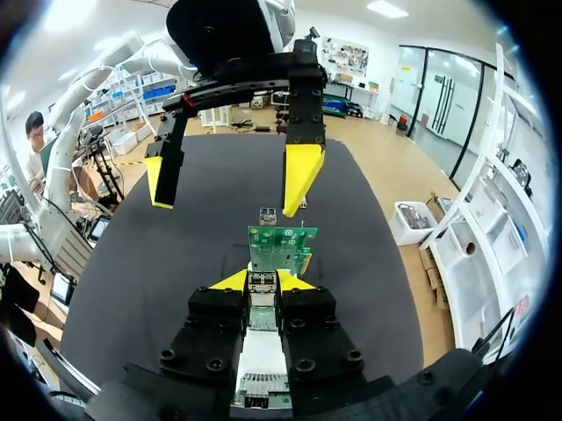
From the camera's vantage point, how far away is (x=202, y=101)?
0.444 ft

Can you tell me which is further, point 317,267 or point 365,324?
point 317,267

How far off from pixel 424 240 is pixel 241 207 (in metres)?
1.544

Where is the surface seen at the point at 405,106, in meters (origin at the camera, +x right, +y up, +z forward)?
(3.173, 2.286, 3.007)

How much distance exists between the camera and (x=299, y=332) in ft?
0.199

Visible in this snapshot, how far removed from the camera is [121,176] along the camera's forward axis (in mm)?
1766

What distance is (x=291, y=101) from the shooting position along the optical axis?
3.84 inches

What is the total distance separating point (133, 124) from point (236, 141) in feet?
12.841

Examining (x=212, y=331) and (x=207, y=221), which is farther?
(x=207, y=221)

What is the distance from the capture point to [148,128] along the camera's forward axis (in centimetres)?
263.6

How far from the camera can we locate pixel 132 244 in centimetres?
30.5

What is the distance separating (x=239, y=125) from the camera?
272.2cm

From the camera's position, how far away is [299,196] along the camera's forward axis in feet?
0.304

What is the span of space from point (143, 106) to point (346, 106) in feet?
15.132

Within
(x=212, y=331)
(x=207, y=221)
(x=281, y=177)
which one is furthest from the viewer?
(x=281, y=177)

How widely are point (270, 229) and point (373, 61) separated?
15.265ft

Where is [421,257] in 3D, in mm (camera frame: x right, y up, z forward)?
(1202, -422, 1059)
